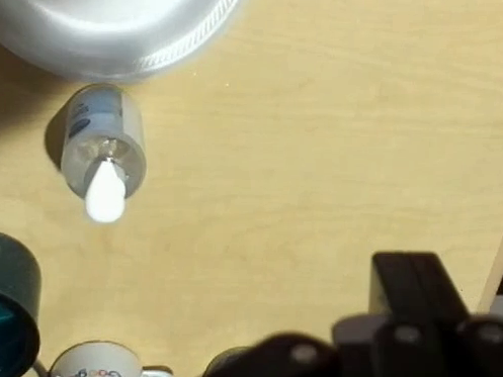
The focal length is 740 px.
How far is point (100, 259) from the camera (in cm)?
67.1
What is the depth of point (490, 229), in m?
0.745
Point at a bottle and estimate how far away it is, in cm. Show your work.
Position in the image: (103, 155)
Edges: (62, 153), (144, 153)
Size in pixels = 144 - 62 = 82 px
True size ≈ 5.6 cm
Depth = focal length * true size / size in pixels = 740 * 5.6 / 82 = 50.5 cm
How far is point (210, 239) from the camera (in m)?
0.685
